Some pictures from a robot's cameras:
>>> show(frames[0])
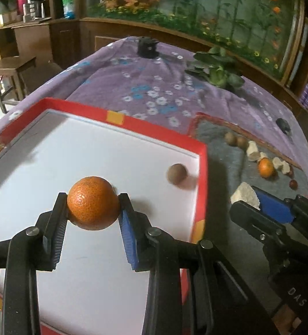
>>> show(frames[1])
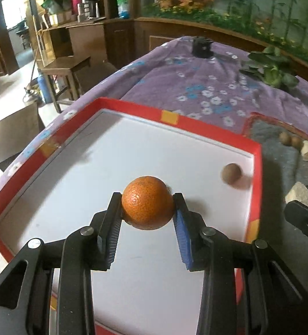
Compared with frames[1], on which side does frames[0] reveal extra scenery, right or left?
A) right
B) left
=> A) right
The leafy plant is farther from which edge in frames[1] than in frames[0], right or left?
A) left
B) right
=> A) left
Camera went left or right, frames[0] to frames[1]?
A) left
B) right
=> A) left
